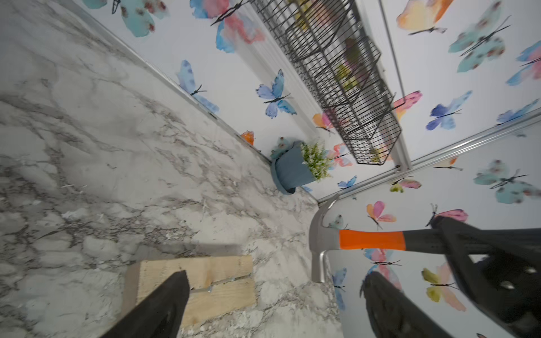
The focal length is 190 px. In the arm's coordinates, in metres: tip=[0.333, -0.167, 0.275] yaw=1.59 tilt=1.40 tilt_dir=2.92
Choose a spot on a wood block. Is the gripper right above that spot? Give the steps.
Wood block: pixel (232, 296)
Spot straight below the gripper: (75, 336)
Offset right in the image ~ 0.166 m
Offset up in the image ~ 0.062 m
Image right, in the arm's axes = (cos(yaw), sin(yaw)) = (cos(1.59), sin(1.59)) = (-0.019, 1.000)
Image up, in the arm's axes = (-sin(yaw), cos(yaw)) = (-1.000, -0.019)
Move = offset right * image right + offset up * image up = 0.166 * (-0.019, 1.000) + 0.062 * (-1.000, -0.019) = (-0.065, 0.165) m
Target = tip + move = (0.333, -0.167) + (-0.065, 0.165) = (0.268, -0.002) m
Length of the move = sqrt((-0.065)**2 + 0.165**2) = 0.177 m
Lined up (within 0.02 m)? 0.177 >= 0.02, so no
